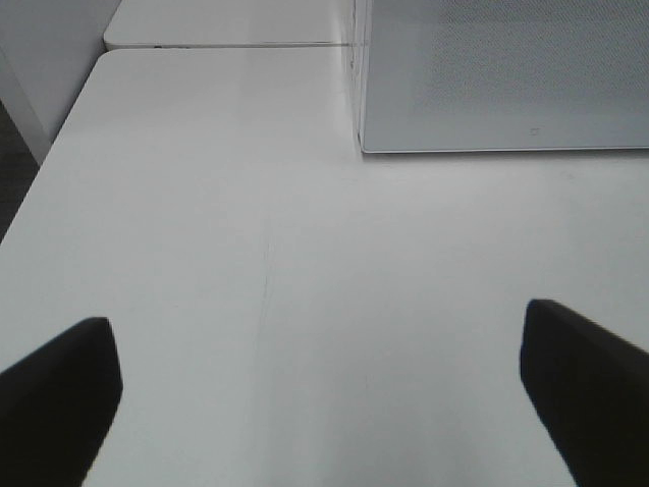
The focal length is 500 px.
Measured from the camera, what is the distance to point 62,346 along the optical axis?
10.1 centimetres

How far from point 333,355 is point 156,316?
0.15m

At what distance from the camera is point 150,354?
0.41 metres

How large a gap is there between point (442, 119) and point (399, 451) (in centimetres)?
31.9

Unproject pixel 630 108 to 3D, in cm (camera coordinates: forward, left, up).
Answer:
(50.5, -30.7, 13.6)

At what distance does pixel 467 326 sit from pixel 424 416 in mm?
87

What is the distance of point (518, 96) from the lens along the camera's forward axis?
492mm

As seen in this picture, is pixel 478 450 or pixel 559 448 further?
pixel 478 450

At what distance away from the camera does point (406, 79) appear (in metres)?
0.47

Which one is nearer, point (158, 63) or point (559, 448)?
point (559, 448)

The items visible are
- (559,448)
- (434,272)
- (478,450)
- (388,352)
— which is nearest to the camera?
(559,448)

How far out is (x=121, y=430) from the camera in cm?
36.8

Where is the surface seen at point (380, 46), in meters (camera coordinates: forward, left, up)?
(0.447, -0.050, 0.177)

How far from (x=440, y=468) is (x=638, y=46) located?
1.321 feet

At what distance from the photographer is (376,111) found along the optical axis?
0.50 metres

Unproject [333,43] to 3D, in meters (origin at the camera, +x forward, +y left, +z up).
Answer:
(0.734, -0.014, 0.296)

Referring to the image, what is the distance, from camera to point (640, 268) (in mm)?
455

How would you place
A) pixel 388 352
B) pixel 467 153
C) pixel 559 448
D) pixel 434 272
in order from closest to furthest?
1. pixel 559 448
2. pixel 388 352
3. pixel 434 272
4. pixel 467 153

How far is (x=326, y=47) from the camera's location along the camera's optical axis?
2.378 feet

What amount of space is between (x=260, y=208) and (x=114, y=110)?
0.868 ft

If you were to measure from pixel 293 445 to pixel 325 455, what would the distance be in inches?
0.91

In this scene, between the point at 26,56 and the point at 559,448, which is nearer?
the point at 559,448

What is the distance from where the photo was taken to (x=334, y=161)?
0.56 m
